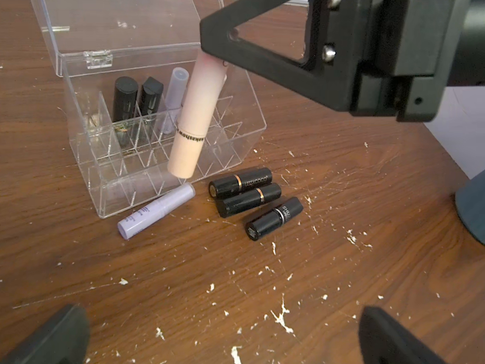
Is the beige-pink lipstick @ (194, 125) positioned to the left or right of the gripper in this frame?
Left

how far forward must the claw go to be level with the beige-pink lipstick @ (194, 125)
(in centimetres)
9.7 centimeters

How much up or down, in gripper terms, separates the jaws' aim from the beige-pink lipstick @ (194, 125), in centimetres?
Up 2.3 centimeters

